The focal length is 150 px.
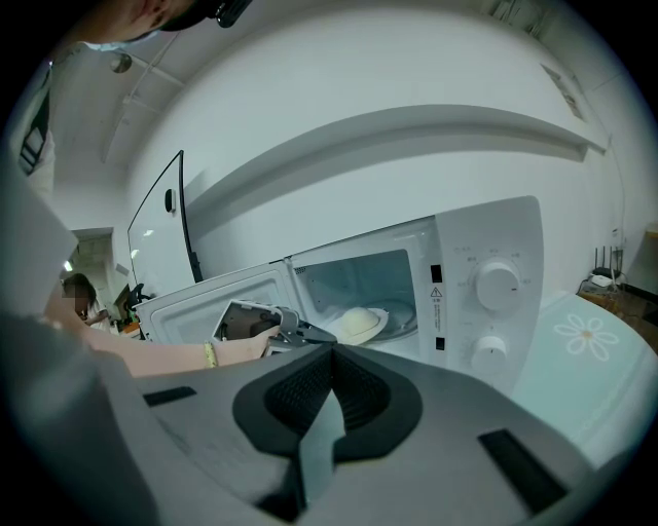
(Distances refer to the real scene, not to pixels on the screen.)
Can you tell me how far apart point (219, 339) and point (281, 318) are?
0.319 feet

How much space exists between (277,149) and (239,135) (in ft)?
0.848

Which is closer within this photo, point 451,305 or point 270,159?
point 451,305

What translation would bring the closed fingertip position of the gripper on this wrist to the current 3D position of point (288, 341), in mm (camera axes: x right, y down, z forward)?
(-43, 37, 60)

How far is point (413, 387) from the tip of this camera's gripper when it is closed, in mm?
70

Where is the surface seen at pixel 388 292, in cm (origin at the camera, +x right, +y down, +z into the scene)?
(19.0, 9.4, 49.6)

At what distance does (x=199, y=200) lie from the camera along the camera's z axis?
2.324ft

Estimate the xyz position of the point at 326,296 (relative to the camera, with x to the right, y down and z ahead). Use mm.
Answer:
(-14, 98, 461)

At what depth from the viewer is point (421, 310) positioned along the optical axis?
0.189 meters

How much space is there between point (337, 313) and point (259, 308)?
29.2 centimetres

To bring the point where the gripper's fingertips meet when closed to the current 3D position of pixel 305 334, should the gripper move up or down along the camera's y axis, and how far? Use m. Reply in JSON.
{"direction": "down", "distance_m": 0.055}

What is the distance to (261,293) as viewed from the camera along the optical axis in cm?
34.4

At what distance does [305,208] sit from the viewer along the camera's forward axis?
2.322 ft

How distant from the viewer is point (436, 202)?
0.584 metres

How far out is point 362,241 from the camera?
228mm

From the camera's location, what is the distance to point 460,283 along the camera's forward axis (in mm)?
123

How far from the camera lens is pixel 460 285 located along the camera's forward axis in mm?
123

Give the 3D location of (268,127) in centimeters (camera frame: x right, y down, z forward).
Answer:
(-27.6, -60.6, 53.2)

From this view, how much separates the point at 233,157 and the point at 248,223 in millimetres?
347

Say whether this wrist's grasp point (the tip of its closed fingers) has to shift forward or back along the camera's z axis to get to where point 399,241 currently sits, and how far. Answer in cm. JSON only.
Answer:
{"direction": "forward", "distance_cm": 8.2}

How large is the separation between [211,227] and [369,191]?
97.3 centimetres

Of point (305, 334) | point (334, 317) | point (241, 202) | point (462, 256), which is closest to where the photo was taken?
point (462, 256)

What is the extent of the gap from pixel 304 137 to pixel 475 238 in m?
0.701

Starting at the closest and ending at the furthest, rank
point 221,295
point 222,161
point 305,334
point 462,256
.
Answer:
point 462,256, point 305,334, point 221,295, point 222,161

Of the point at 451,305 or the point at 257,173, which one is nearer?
the point at 451,305

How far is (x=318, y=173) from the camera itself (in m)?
0.671

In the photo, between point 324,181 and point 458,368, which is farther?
point 324,181
